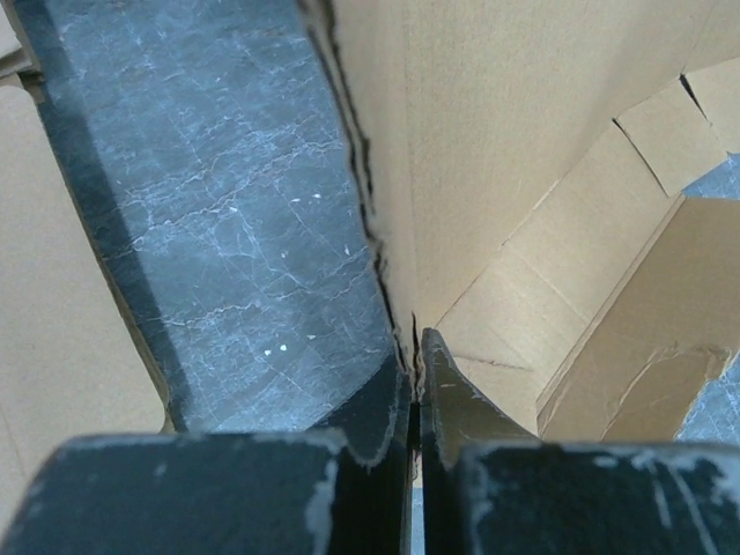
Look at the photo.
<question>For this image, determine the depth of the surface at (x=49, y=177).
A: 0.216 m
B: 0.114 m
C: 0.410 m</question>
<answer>A</answer>
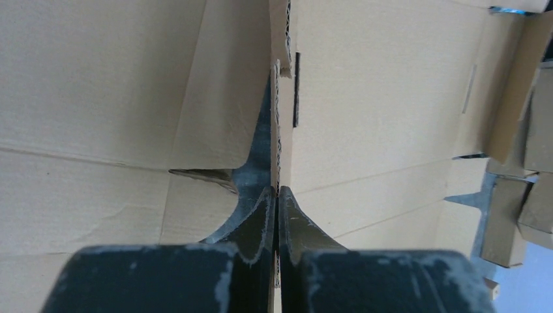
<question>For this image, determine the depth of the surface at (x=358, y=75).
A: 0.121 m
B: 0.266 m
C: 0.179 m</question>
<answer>B</answer>
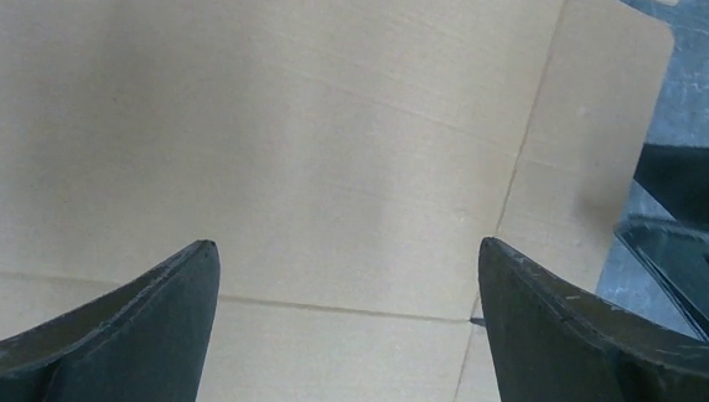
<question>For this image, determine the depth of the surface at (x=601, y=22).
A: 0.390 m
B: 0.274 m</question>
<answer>B</answer>
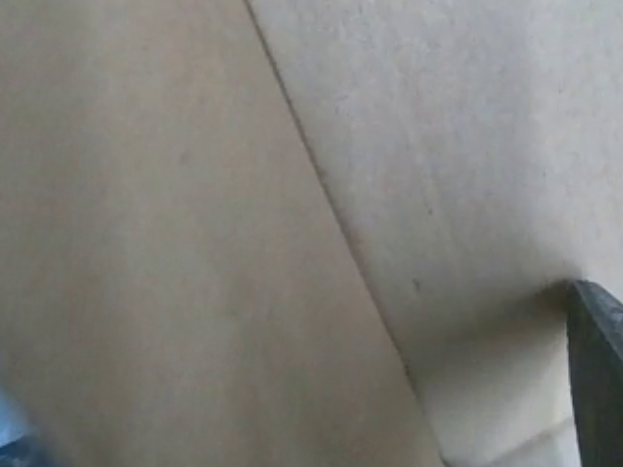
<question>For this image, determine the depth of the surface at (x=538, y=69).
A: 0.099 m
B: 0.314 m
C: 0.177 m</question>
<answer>C</answer>
